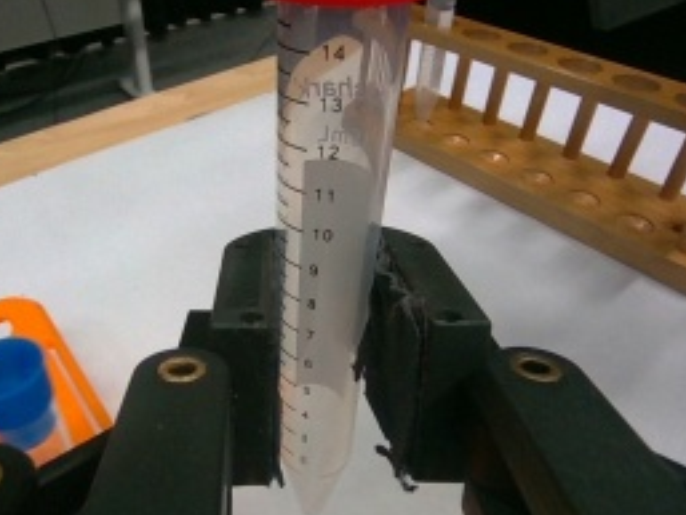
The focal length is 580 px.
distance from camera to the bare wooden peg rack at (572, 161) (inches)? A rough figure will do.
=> Estimated at 15 in.
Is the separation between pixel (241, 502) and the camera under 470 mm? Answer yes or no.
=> yes
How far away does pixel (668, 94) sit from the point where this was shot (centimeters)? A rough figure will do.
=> 30 cm from the camera.
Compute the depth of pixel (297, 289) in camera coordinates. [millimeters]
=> It's 83 mm away.
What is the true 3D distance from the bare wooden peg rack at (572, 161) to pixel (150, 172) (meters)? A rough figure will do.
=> Straight line: 0.27 m.
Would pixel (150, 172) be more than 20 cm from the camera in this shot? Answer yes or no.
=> yes
